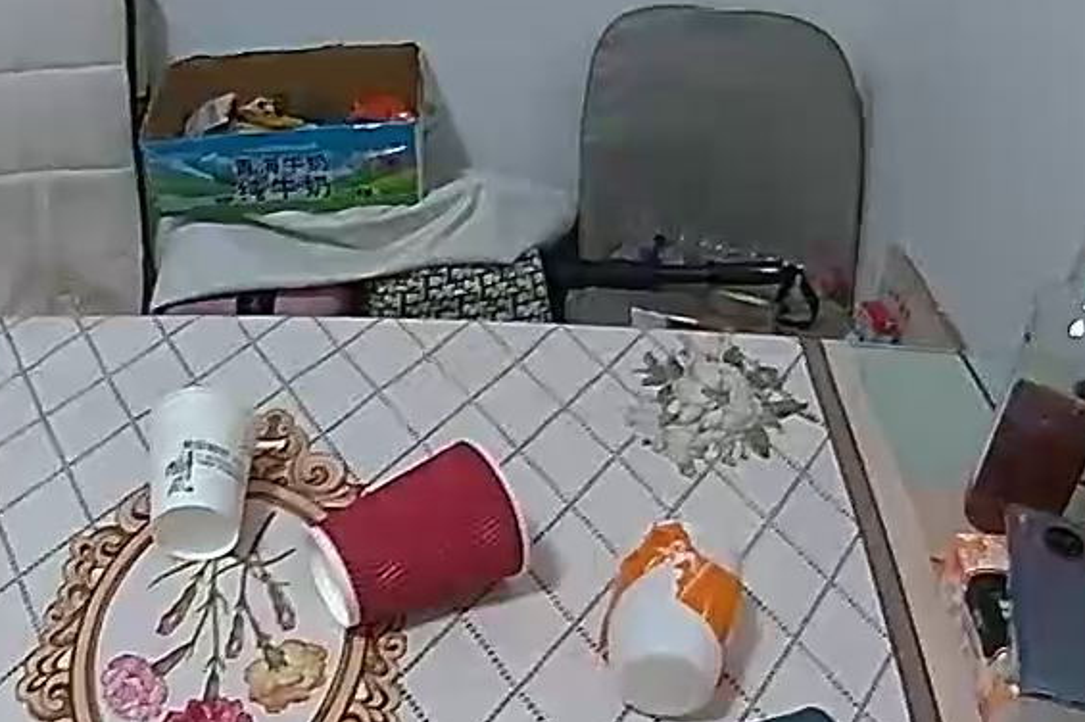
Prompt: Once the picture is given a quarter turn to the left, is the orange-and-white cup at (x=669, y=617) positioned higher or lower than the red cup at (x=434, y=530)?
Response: higher

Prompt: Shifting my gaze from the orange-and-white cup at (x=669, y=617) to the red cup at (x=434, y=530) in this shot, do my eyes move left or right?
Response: left

